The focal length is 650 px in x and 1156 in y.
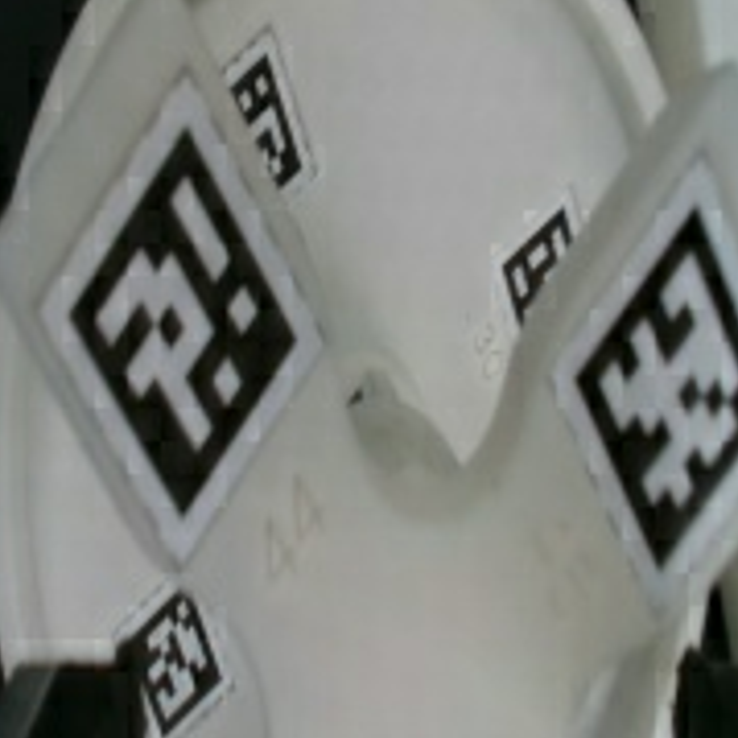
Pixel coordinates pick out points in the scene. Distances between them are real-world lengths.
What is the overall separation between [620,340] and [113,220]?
6.5 centimetres

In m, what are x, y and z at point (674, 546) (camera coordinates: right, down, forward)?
(0.041, 0.014, 0.089)

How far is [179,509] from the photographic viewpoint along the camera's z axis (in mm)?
83

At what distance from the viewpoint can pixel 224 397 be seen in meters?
0.082

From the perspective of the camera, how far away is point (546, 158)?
188mm

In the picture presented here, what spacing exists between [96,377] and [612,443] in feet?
0.218

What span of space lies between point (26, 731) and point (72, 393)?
23 millimetres

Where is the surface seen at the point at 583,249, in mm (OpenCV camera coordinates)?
(29, -9, 90)

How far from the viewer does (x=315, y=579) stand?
0.085m

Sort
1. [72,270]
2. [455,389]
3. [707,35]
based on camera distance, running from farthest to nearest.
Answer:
[455,389] → [707,35] → [72,270]

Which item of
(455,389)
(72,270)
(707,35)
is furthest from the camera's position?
(455,389)

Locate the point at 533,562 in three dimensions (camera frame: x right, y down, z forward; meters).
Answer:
(0.022, 0.015, 0.088)

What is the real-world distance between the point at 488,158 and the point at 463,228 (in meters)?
0.013

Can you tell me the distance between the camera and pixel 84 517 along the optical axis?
0.612ft

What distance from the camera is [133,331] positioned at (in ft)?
0.265

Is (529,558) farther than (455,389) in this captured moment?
No

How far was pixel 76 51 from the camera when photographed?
16.6 cm

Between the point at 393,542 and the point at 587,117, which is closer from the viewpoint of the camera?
the point at 393,542

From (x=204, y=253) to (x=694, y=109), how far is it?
63mm

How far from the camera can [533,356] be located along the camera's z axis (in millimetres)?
89

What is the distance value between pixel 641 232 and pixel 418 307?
10.9 centimetres

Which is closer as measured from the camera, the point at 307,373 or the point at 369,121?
the point at 307,373

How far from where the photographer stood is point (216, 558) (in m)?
0.084
